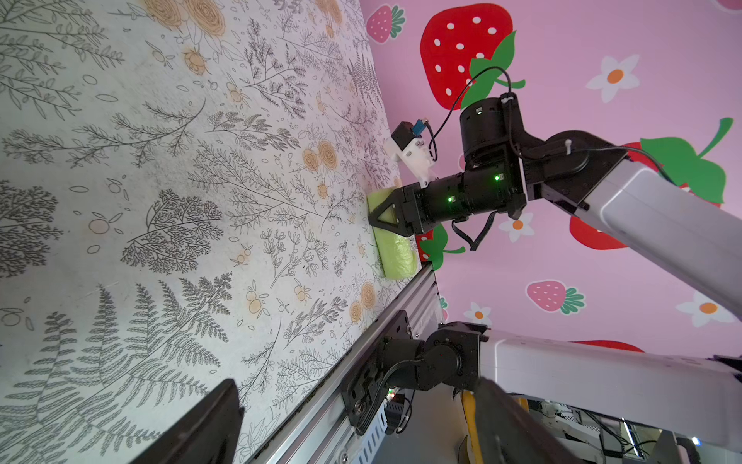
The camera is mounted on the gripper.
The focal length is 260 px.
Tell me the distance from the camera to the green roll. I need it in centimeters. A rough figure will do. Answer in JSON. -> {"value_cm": 43}
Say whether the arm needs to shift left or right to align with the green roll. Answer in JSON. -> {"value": "right"}
